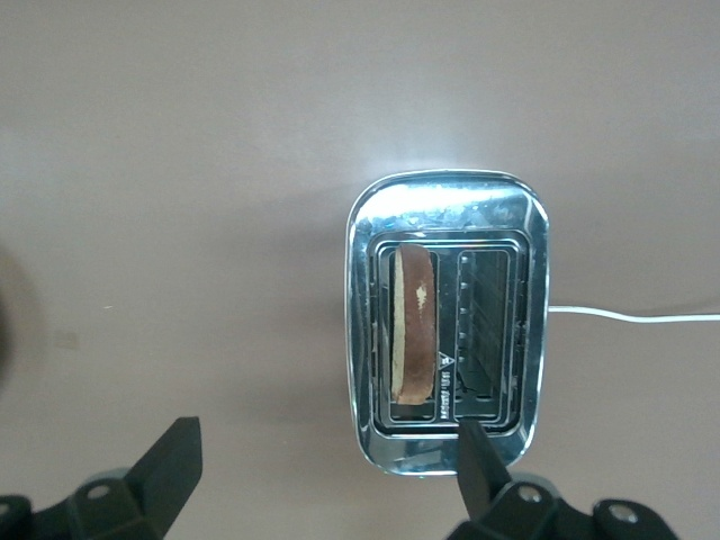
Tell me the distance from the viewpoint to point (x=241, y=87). approx. 0.479 m
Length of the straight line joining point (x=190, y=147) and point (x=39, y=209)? approx. 0.201 m
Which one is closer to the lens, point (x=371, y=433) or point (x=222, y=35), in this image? point (x=371, y=433)
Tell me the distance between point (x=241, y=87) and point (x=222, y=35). approx. 0.057 m
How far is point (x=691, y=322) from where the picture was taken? approx. 0.515 m
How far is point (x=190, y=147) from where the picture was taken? approx. 0.494 m
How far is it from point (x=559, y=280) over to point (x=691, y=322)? approx. 0.169 m
